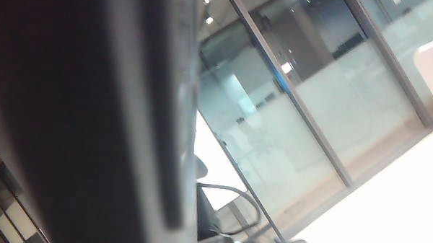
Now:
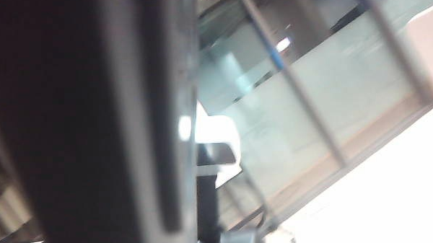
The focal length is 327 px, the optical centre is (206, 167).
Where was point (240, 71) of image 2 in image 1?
[243, 92]
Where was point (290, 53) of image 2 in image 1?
[292, 77]
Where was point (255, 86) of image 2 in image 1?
[258, 107]
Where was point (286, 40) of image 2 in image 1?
[289, 63]
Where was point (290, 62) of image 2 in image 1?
[293, 84]
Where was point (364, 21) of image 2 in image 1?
[365, 47]
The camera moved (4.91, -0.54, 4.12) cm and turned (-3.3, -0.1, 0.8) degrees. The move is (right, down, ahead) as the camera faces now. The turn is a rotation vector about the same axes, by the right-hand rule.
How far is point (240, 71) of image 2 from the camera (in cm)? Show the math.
Match in image 1: (243, 92)
Lens distortion: small
Without the rotation = (243, 92) rotated by (3.3, 0.1, -0.8) degrees = (243, 71)
Shift in x = 243 - 240 = 3 px, too small to triangulate
Depth by eye ≈ 330.2 cm
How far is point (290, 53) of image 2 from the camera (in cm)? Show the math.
Match in image 1: (292, 77)
Lens distortion: small
Without the rotation = (292, 77) rotated by (3.3, 0.1, -0.8) degrees = (293, 55)
Shift in x = 293 - 290 = 3 px, too small to triangulate
Depth by eye ≈ 326.4 cm
